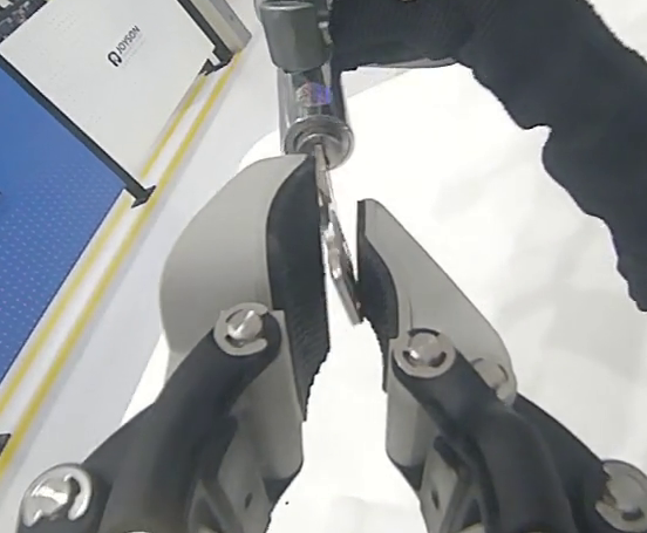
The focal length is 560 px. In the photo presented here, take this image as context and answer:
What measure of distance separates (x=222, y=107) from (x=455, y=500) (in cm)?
340.2

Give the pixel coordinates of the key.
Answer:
(339, 266)

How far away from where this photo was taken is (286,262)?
0.357 ft

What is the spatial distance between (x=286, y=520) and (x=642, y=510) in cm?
35.4

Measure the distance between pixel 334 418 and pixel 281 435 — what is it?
1.096 ft

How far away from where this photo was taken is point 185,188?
2879 millimetres

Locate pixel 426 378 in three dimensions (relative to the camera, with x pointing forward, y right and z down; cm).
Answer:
(8.6, 1.5, 1.7)

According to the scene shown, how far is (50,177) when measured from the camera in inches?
108.76

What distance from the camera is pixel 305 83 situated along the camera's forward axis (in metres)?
0.14

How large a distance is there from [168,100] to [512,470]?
11.738ft

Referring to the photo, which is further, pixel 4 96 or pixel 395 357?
pixel 4 96

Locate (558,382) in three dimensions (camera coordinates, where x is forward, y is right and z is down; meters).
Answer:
(0.340, 0.141, 0.069)

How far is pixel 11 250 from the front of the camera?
8.441ft

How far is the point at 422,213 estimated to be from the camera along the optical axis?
50.8 centimetres

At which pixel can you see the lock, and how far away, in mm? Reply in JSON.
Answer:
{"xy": [314, 111], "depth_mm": 138}

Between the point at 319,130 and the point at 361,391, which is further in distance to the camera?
the point at 361,391

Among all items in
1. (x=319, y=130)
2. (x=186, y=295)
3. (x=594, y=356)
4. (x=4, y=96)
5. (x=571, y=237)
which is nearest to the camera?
(x=186, y=295)

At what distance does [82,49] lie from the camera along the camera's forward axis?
290.3 cm

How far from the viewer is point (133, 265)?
2.69 meters
